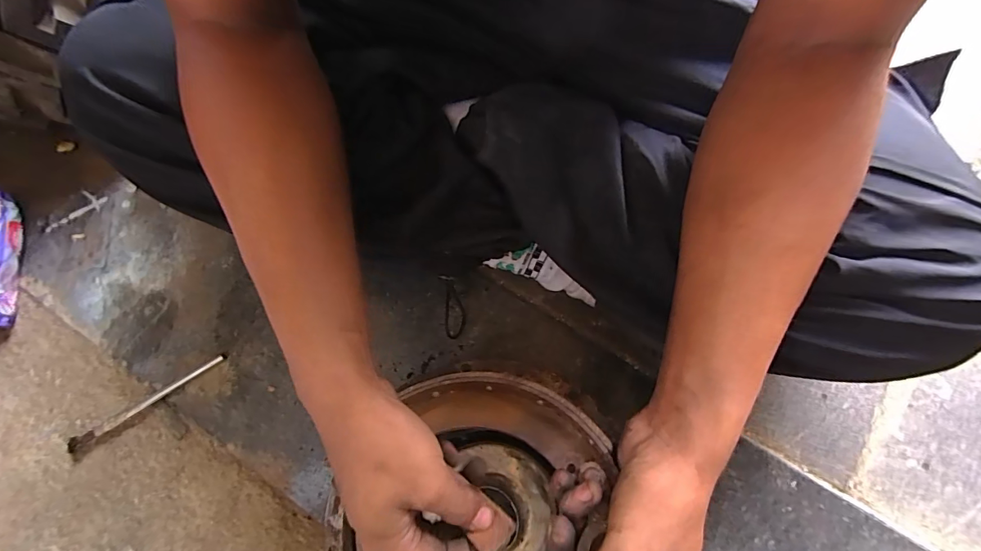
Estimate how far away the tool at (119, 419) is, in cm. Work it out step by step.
Opposite edges: (70, 455), (224, 353)
Real size across the line of sight ≈ 18.9 cm
Apparent size = sqrt((224 - 70)^2 + (455 - 353)^2) = 185 px
Focal length ≈ 420 px
Depth = focal length * real size / apparent size = 420 * 18.9 / 185 = 42.9 cm
